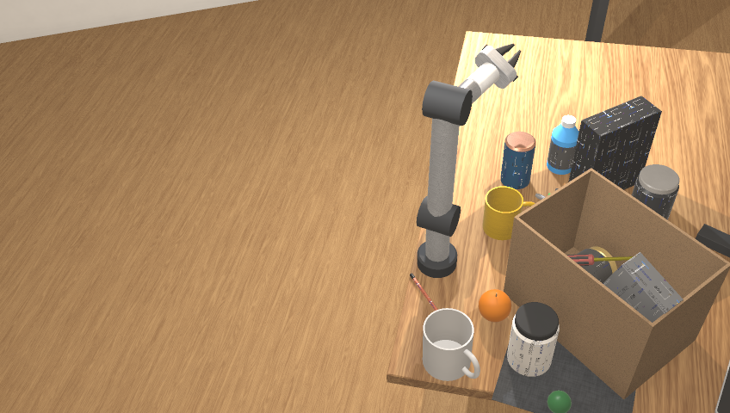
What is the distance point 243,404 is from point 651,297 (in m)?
1.459

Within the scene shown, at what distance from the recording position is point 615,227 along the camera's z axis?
1422 millimetres

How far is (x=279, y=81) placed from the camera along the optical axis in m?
3.439

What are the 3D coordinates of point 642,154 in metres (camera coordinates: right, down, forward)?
(0.595, -0.112, 1.611)

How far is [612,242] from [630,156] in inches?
9.50

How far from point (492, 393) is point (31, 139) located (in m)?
2.586

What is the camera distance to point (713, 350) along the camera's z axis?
137.8 centimetres

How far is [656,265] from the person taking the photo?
1379 mm

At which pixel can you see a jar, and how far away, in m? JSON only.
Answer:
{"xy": [657, 188], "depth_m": 1.506}

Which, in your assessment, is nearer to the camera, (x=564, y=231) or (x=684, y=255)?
(x=684, y=255)

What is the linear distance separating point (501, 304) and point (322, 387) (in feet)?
3.502

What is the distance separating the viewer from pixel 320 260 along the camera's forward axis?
268.4cm

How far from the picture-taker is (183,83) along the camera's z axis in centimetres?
345.8

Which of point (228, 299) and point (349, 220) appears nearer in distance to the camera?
point (228, 299)

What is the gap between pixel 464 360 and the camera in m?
1.327

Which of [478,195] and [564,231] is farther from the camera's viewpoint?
[478,195]

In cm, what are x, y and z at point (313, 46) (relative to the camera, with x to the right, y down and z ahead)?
(-24.7, -76.9, 362.0)

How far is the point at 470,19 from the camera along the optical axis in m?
3.728
